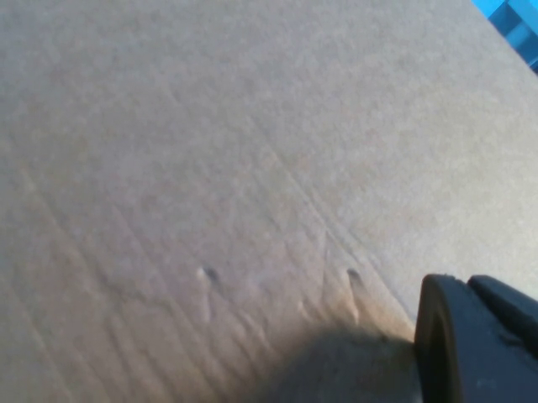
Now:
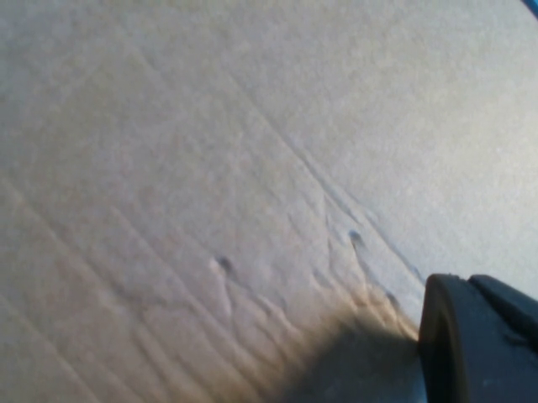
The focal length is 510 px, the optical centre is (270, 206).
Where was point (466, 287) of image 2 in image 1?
on the gripper
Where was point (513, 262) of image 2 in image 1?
out of view
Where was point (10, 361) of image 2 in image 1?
out of view
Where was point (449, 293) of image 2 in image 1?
on the gripper
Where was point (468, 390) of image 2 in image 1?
on the gripper
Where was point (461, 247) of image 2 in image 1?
out of view
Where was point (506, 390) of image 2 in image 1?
on the gripper
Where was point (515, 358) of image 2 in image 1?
on the gripper
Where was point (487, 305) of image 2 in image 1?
on the gripper
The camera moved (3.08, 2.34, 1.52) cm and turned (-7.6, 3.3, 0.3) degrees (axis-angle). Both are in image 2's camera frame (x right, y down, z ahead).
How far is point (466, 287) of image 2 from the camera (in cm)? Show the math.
Same point in image 1: it moves with the camera, so can't triangulate
Depth: about 11.0 cm
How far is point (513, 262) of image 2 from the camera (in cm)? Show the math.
Same point in image 1: out of view, so can't triangulate
Depth: about 18.0 cm
